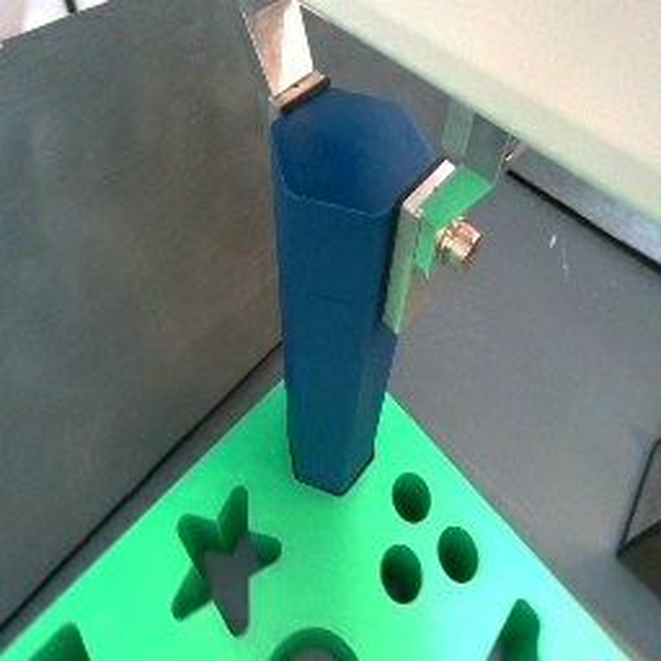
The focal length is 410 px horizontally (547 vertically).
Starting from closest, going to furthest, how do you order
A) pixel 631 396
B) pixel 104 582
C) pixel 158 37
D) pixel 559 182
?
pixel 104 582 → pixel 158 37 → pixel 631 396 → pixel 559 182

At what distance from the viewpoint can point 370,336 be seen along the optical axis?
138 mm

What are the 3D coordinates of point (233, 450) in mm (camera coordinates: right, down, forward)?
(-52, 51, 235)

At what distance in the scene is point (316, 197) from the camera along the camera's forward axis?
0.110 meters

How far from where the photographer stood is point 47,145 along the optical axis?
0.235 meters

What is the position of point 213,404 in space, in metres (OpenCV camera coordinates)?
(-0.080, 0.039, 0.295)

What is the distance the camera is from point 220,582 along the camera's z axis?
24.5 centimetres

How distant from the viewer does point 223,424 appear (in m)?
0.297

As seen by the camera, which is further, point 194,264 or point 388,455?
point 194,264

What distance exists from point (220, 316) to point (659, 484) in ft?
1.035

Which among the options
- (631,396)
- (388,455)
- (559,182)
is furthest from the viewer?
(559,182)

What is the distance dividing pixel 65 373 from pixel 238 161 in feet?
0.521

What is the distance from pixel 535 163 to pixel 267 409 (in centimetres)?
39.2

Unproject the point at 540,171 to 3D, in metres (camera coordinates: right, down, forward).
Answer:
(0.246, -0.137, 0.452)

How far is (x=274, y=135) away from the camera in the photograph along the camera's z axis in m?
0.124

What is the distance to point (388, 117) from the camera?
0.131 m

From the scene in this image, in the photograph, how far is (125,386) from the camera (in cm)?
26.1

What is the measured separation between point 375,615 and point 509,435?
0.530 ft

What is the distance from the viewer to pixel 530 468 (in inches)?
11.39

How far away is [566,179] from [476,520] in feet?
1.172

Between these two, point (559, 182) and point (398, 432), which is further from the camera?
point (559, 182)

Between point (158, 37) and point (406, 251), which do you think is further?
point (158, 37)

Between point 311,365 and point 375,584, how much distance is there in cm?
10.5
